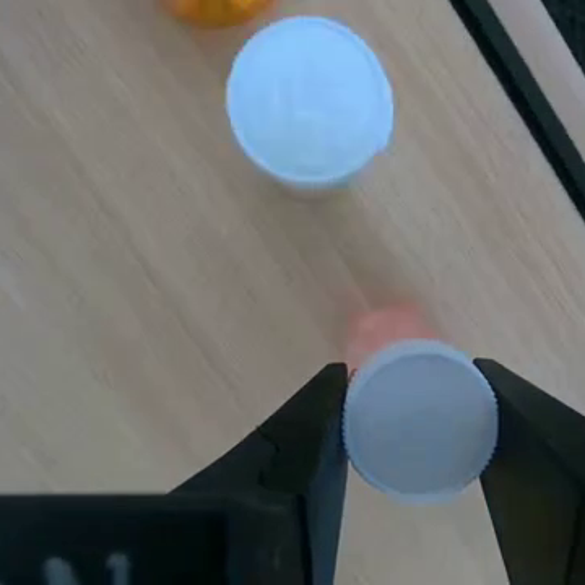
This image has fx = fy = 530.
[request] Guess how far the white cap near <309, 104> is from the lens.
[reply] Approximately 3.3 inches
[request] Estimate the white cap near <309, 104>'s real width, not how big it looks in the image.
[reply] Approximately 1.0 inches
